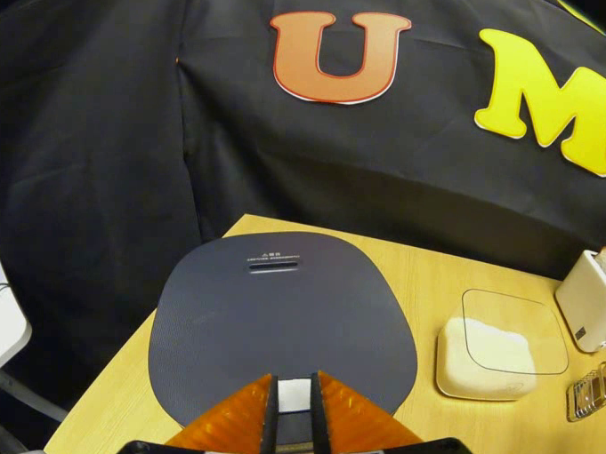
Input: Where along the depth axis is the dark grey rice cooker at pixel column 282, row 321, counting from the camera (inches)? Use a full sentence.
Output: The dark grey rice cooker at pixel column 282, row 321 sits 7.7 inches from the camera.
Input: Taking 5.5 inches as the threshold, is the wooden table at pixel column 122, row 400 beyond it from the camera?
Output: Yes.
Input: Which of point column 399, row 414 and point column 86, row 189 is the camera farther from? Use a full sentence.
Output: Of point column 399, row 414 and point column 86, row 189, the one with the larger depth is point column 86, row 189.
Input: I'd like the distance from the camera to point column 347, row 449. Use inches. Use a full sentence.
Output: Relative to the camera, point column 347, row 449 sits at a depth of 2.5 inches.
Input: Camera-to-point column 285, row 208 range (inches)? Tell me briefly.
Output: The depth at point column 285, row 208 is 27.4 inches.
Input: Quick sanity check: point column 383, row 385 more than 10 inches out from the camera?
Output: No.
Input: Point column 231, row 412 is how far from the camera (inches)? Use a full sentence.
Output: The camera sees point column 231, row 412 at a depth of 3.5 inches.
Input: Camera-to-point column 457, row 231 range (inches)? Tell me briefly.
Output: Point column 457, row 231 is at a depth of 22.0 inches.
